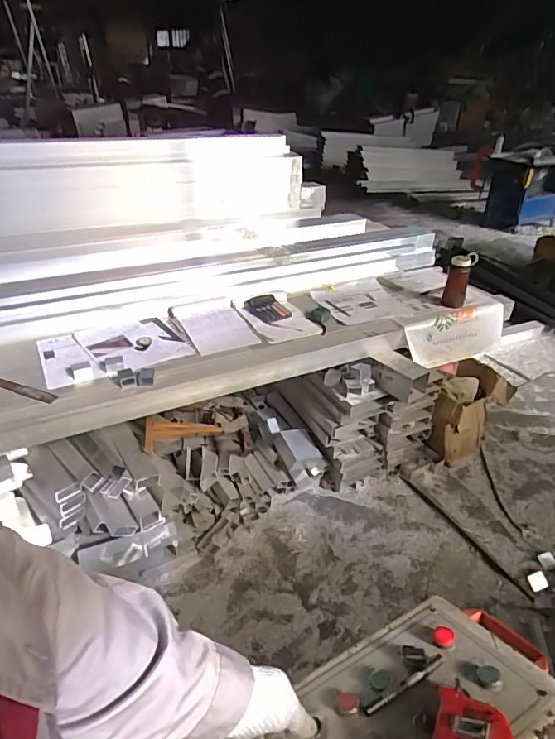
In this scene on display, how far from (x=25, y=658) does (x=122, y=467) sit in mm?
1303

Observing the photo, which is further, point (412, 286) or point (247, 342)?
point (412, 286)

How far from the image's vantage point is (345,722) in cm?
61.4

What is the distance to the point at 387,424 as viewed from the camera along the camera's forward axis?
5.904ft

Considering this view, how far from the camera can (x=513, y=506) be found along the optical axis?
189.0cm

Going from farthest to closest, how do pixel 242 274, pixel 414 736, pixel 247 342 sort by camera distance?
pixel 242 274
pixel 247 342
pixel 414 736

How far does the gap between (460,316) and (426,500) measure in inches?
27.95

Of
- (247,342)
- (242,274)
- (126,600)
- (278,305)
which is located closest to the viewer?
(126,600)

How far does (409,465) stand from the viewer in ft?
6.583

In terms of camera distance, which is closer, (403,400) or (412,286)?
(403,400)

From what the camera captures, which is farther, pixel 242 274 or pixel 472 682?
pixel 242 274

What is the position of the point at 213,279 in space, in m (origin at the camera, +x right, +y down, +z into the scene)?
(-0.263, -0.370, 2.013)

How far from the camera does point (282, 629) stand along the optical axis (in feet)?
4.906

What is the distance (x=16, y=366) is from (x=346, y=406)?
3.420 ft

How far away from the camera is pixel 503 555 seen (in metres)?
1.714

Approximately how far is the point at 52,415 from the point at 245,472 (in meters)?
0.747

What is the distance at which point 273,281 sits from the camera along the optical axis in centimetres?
198.3

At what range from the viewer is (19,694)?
266 mm

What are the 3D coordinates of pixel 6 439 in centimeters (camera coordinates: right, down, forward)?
(-67.4, 17.5, 122.3)

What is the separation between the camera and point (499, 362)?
8.626 ft

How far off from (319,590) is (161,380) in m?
0.839

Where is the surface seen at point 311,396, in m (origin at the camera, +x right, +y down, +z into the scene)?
(0.125, 0.099, 1.791)

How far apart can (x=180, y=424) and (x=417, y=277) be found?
3.772 feet
